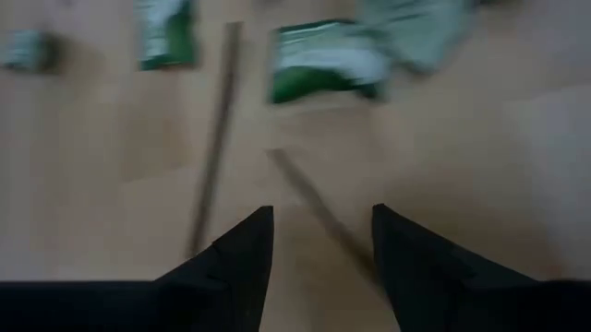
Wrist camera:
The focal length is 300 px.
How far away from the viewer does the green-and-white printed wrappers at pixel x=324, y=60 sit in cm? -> 11.0 centimeters
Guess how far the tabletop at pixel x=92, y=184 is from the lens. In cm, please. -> 15.0 centimeters
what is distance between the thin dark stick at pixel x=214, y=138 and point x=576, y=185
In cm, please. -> 12.9 centimeters
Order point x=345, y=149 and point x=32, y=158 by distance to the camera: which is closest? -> point x=345, y=149
